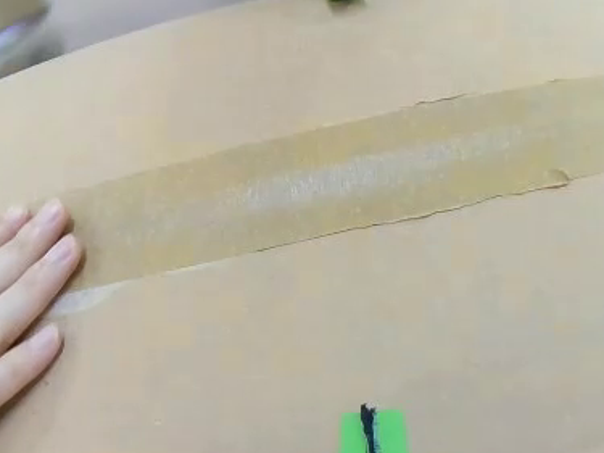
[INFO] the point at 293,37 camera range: 25.8 centimetres
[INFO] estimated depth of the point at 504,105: 21.7 centimetres
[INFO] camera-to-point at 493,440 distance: 14.5 centimetres
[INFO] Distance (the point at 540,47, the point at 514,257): 11.4 centimetres
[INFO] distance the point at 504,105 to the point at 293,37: 10.0 centimetres
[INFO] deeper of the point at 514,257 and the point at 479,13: the point at 479,13
